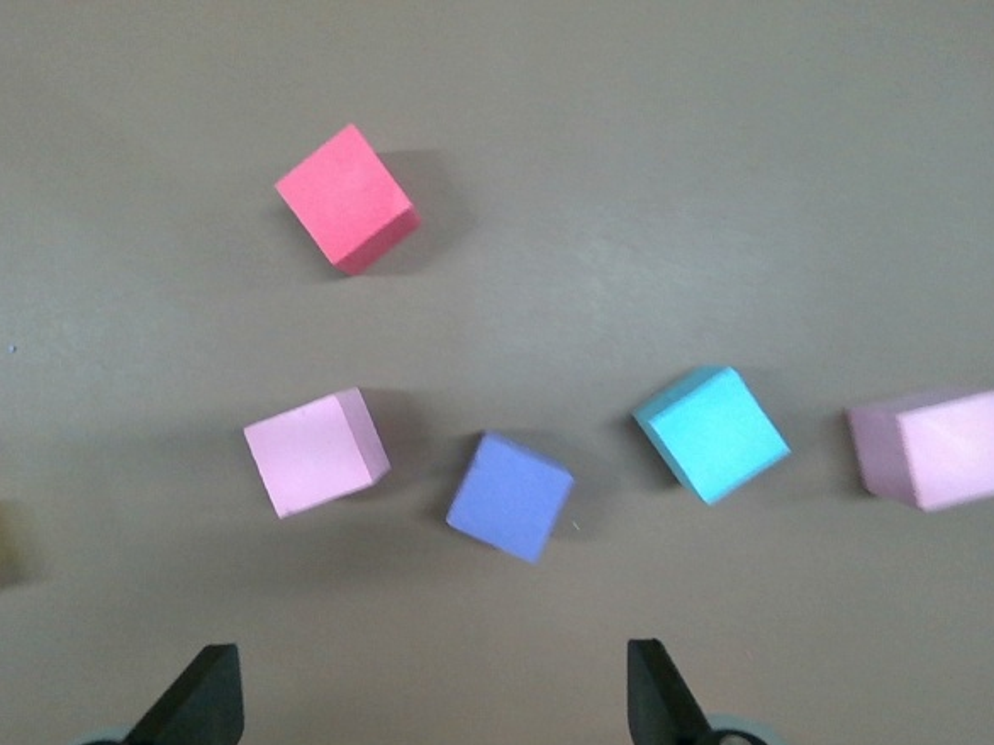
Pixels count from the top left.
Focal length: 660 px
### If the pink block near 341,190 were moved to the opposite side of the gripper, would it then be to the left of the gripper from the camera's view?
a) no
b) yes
a

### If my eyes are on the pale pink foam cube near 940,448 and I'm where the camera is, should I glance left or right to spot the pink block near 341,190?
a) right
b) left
b

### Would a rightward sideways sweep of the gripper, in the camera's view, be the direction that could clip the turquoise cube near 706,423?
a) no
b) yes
b

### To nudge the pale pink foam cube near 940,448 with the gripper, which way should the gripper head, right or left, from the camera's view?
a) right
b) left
a

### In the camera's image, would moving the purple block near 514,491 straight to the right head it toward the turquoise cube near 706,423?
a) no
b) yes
b

